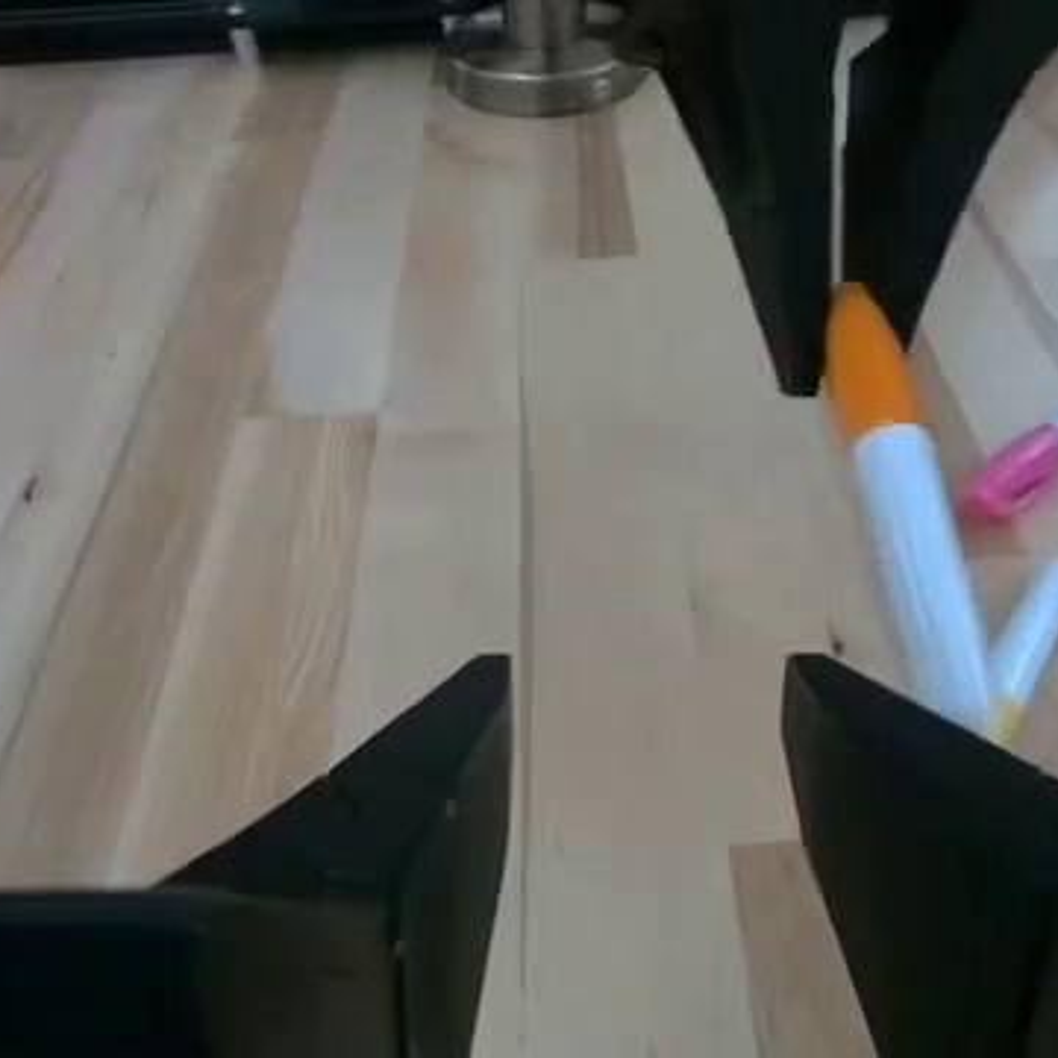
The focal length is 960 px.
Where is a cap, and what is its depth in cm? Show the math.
Pixel: (868, 377)
Edges: (827, 370), (900, 348)
Size in pixels = sqrt((900 - 827)**2 + (370 - 348)**2) = 76 px
Real size ~ 1.2 cm
Depth = focal length * real size / size in pixels = 960 * 1.2 / 76 = 15.2 cm
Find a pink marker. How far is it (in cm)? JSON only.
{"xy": [1024, 468], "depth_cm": 25.8}
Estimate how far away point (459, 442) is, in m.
0.287
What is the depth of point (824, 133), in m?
0.156
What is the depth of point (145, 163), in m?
0.417
